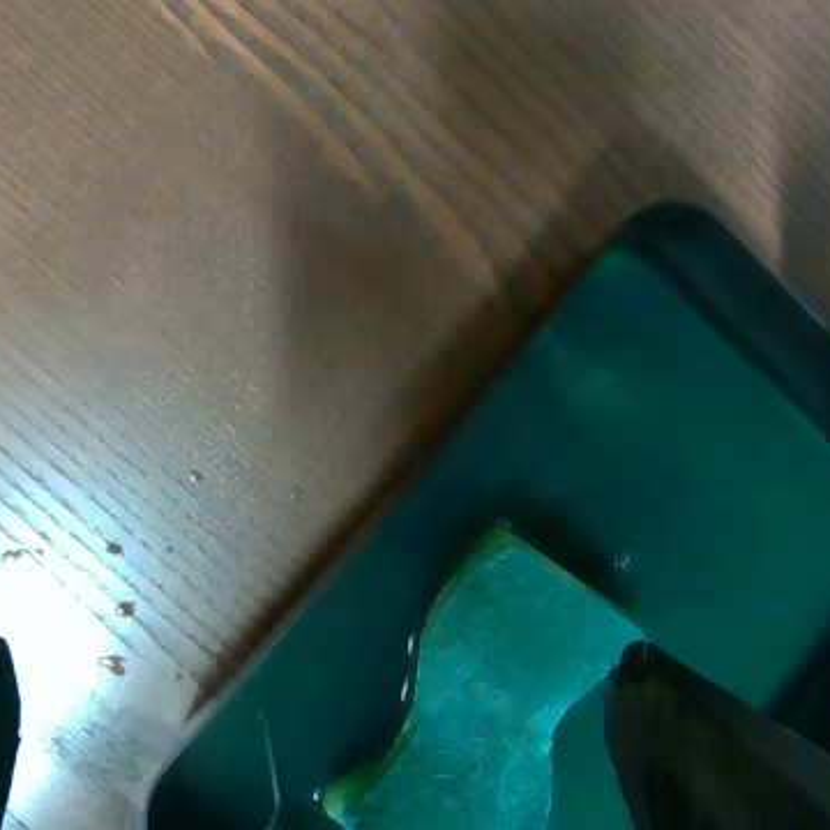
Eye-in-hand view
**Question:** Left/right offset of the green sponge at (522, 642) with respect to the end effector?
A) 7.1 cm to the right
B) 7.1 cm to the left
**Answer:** A

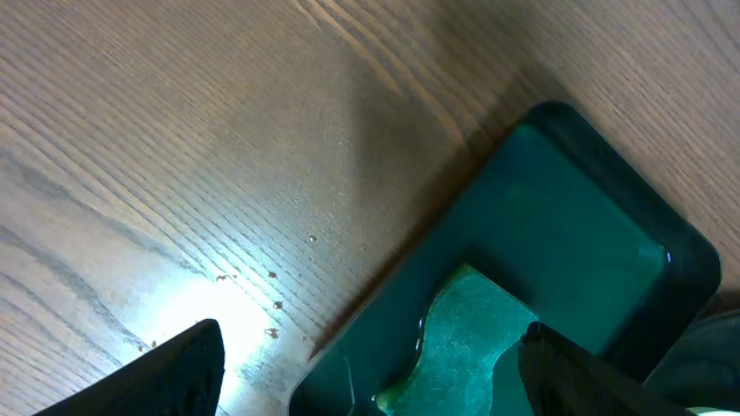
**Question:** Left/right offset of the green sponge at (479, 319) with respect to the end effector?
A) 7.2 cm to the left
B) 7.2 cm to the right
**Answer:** B

